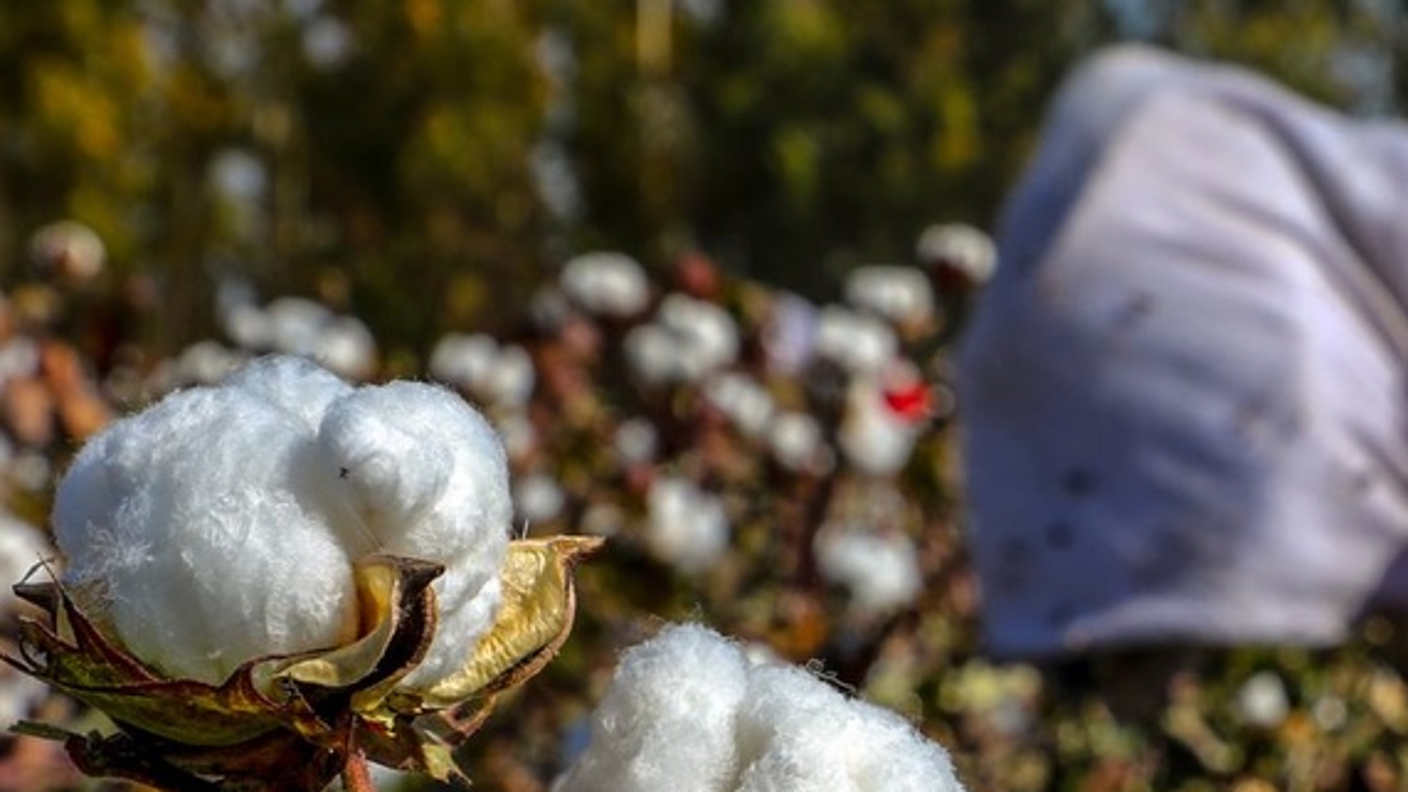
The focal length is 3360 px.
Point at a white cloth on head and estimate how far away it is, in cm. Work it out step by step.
Location: (1229, 368)
Edge pixels: (1086, 650), (1352, 122)
Apparent size = √((1352 − 1086)² + (650 − 122)²) = 591 px
Real size ≈ 27.3 cm
Distance from the camera = focal length × real size ÷ apparent size = 3360 × 27.3 ÷ 591 = 155.2 cm
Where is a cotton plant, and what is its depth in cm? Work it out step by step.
Location: (294, 568)
Edge pixels: (28, 588), (565, 573)
Apparent size = √((565 − 28)² + (588 − 573)²) = 537 px
Real size ≈ 7.7 cm
Distance from the camera = focal length × real size ÷ apparent size = 3360 × 7.7 ÷ 537 = 48.2 cm
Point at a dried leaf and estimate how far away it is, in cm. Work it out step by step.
Location: (521, 620)
Edge pixels: (454, 704), (580, 536)
Apparent size = √((580 − 454)² + (704 − 536)²) = 210 px
Real size ≈ 3.2 cm
Distance from the camera = focal length × real size ÷ apparent size = 3360 × 3.2 ÷ 210 = 51.2 cm
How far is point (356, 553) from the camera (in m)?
0.49
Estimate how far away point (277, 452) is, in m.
0.48
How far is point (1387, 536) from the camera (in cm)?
157.2
